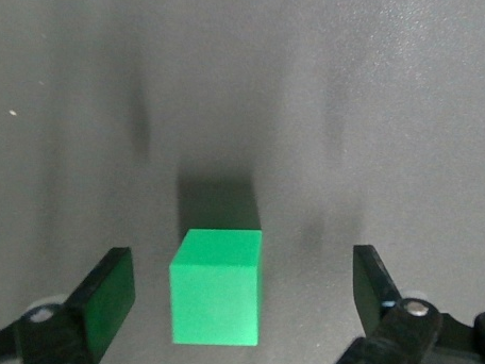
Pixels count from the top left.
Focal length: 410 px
Operator: Estimate depth: the green cube seen at (216,286).
Robot: 16.3 centimeters
Operator: Would you say the green cube seen at (216,286) is left or right of the gripper?
Robot: left
Operator: How much do I need to move up or down, in my own frame, to center the gripper on the green cube seen at (216,286)?
Robot: down: 0.3 centimeters
